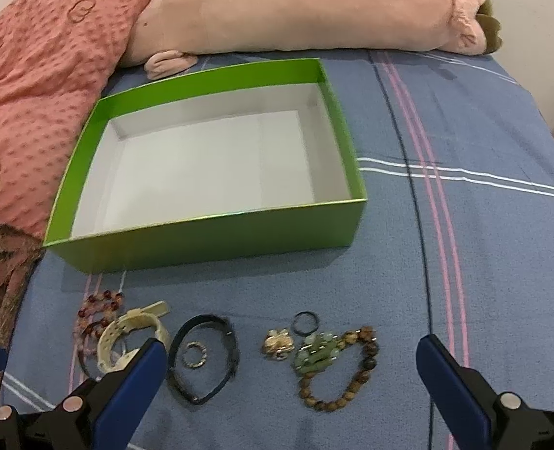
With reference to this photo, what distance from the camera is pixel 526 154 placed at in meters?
0.314

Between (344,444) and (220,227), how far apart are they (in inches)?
7.58

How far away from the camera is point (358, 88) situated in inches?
15.18

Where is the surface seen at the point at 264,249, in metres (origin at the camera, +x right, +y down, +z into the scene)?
(-0.011, 0.021, 0.253)

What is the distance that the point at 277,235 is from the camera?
9.16 inches

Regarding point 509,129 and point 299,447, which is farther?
point 509,129

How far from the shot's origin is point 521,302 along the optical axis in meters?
0.218

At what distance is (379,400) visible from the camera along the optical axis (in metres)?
0.194

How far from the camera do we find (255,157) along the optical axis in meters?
0.323

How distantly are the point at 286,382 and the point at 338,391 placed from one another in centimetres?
4.2

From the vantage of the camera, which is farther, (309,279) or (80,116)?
(80,116)

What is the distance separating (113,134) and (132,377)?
35.9 cm

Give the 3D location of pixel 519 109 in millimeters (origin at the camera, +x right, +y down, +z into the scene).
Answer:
(419, -220, 367)

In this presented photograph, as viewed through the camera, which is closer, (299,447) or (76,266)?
(299,447)

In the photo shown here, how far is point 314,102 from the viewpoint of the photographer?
33.7 cm

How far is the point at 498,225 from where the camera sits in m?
0.264

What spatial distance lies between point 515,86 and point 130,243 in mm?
692

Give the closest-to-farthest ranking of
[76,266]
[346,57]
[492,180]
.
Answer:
[76,266] < [492,180] < [346,57]

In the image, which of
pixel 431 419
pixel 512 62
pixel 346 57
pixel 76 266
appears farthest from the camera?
pixel 512 62

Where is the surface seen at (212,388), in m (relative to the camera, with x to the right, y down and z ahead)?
(-0.054, 0.130, 0.209)

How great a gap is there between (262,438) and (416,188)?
11.09 inches

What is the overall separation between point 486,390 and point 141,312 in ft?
0.807

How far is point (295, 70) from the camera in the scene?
0.312 m
